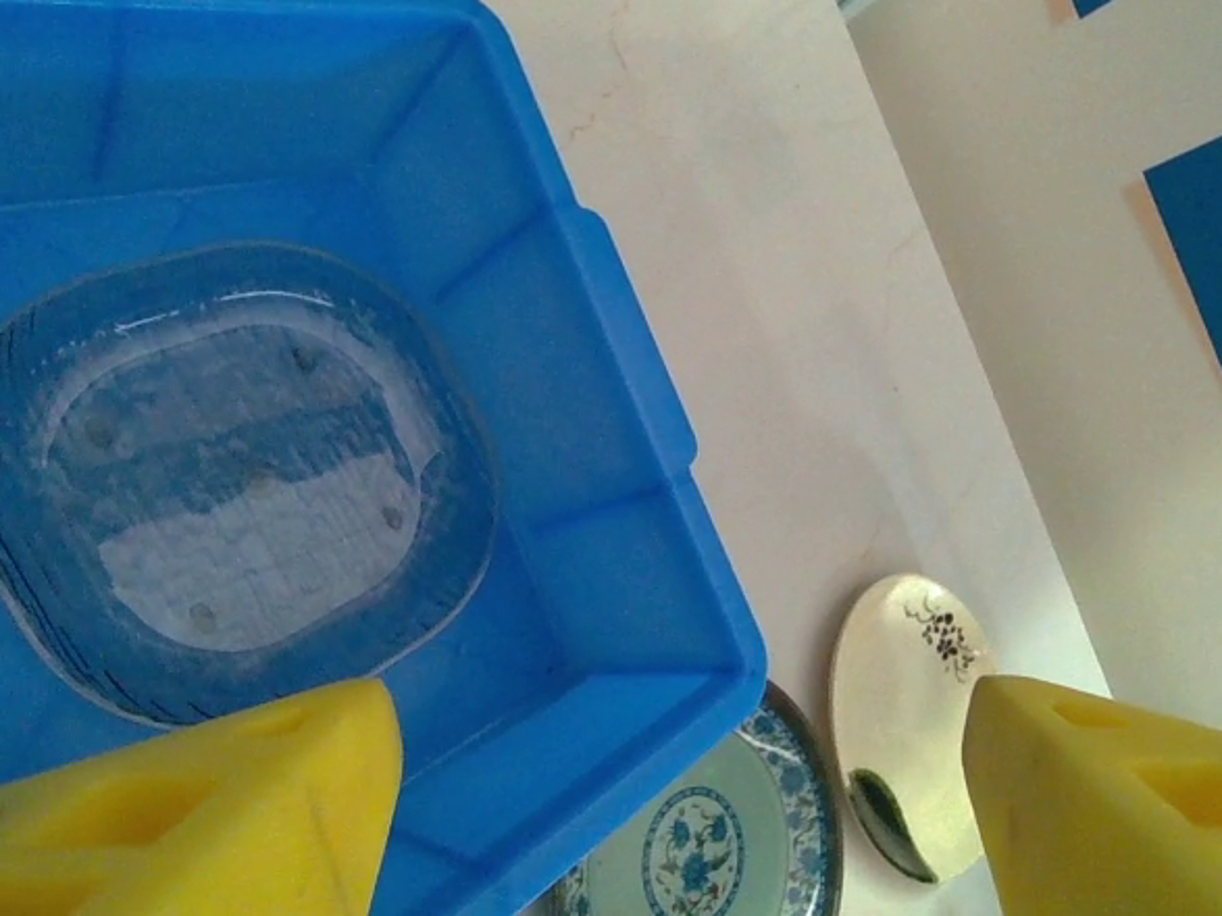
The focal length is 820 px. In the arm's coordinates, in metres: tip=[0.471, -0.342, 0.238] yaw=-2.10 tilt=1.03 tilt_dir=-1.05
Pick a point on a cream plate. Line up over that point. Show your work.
Cream plate: pixel (908, 660)
Going straight down, the gripper lands at: (241, 740)
Offset right in the image ≈ 0.336 m
Offset up in the image ≈ 0.043 m
Image right, in the arm's axes = (cos(yaw), sin(yaw)) = (cos(-2.10), sin(-2.10)) = (-0.505, -0.863)
Image up, in the arm's axes = (-sin(yaw), cos(yaw)) = (0.863, -0.505)
Move = offset right × image right + offset up × image up = 0.336 × (-0.505, -0.863) + 0.043 × (0.863, -0.505) = (-0.133, -0.312) m
Goal = tip + move = (0.471, -0.342) + (-0.133, -0.312) = (0.338, -0.654) m
Distance to move = √((-0.133)² + (-0.312)²) = 0.339 m
Lined up already (within 0.02 m)? 0.339 ≥ 0.02, so no
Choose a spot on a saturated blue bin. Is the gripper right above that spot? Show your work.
Saturated blue bin: pixel (188, 109)
Going straight down, the gripper lands at: (241, 740)
Offset right in the image ≈ -0.057 m
Offset up in the image ≈ 0.167 m
Image right, in the arm's axes = (cos(yaw), sin(yaw)) = (cos(-2.10), sin(-2.10)) = (-0.505, -0.863)
Image up, in the arm's axes = (-sin(yaw), cos(yaw)) = (0.863, -0.505)
Move = offset right × image right + offset up × image up = -0.057 × (-0.505, -0.863) + 0.167 × (0.863, -0.505) = (0.173, -0.035) m
Goal = tip + move = (0.471, -0.342) + (0.173, -0.035) = (0.644, -0.377) m
Distance to move = √(0.173² + (-0.035)²) = 0.177 m
Lined up (within 0.02 m)? 0.177 ≥ 0.02, so no
